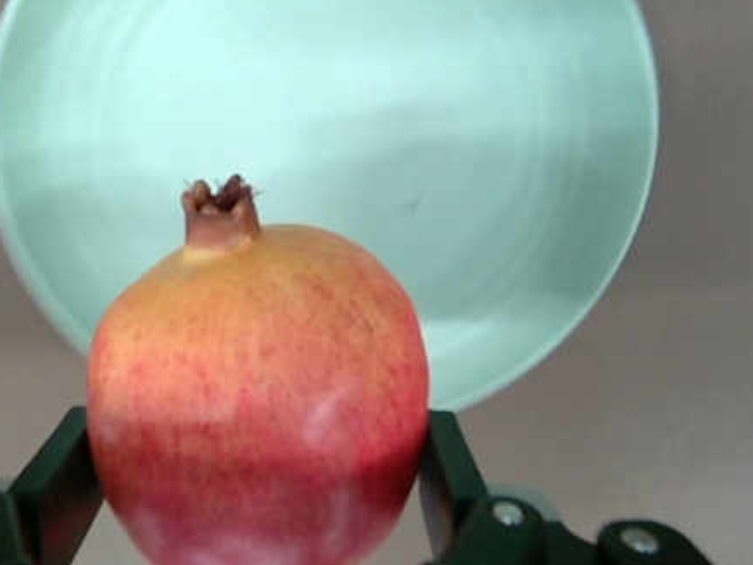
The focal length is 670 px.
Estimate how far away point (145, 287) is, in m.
0.133
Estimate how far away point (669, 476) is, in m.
0.323
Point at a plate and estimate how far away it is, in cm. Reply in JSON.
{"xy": [335, 0], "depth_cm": 23.0}
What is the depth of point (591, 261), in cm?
25.1
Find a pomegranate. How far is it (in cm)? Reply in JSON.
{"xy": [259, 380], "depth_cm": 11.5}
